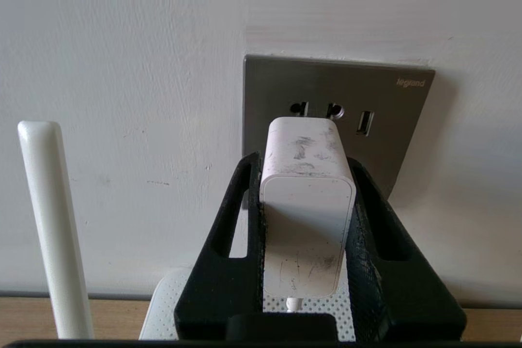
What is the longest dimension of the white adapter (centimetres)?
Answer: 7.0 centimetres or so.
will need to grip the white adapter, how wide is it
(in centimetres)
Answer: Looks like 2.8 centimetres.
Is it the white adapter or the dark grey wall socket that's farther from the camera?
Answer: My answer is the dark grey wall socket.
